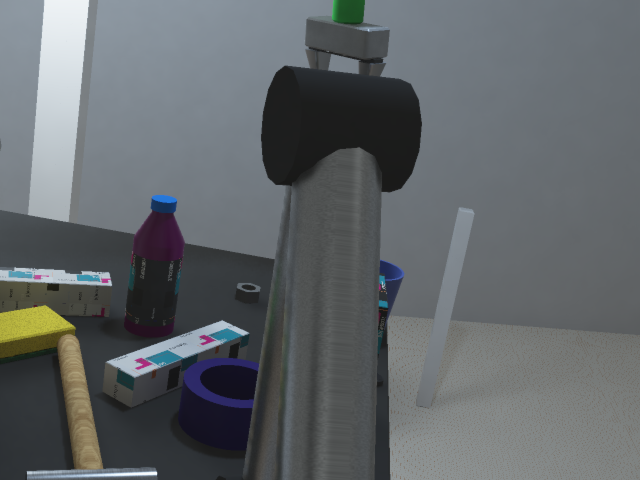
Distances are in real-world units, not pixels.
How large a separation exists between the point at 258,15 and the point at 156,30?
0.362 meters

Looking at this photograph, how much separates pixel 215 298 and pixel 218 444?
389 millimetres

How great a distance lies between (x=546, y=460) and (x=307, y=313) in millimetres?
2613

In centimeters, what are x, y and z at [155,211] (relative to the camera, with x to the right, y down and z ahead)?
(-19.5, -3.4, 113.4)

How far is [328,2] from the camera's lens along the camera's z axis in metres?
3.425

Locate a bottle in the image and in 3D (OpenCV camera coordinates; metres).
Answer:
(155,272), at (-0.196, 0.039, 1.137)

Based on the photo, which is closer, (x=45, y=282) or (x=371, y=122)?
(x=371, y=122)

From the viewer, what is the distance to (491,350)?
3.731m

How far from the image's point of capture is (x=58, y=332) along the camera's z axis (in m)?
1.077

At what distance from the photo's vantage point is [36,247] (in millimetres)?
1384

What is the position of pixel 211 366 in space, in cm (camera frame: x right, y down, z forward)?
(-11.5, 13.4, 101.1)

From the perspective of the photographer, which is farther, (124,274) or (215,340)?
(124,274)

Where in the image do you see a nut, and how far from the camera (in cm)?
[247,293], 131.2 cm

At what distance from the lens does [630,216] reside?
3.966m

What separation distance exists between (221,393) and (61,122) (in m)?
1.445

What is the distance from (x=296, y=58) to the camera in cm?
347.0

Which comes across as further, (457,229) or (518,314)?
(518,314)

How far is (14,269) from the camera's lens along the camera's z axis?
1.182 m

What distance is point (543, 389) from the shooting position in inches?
136.54
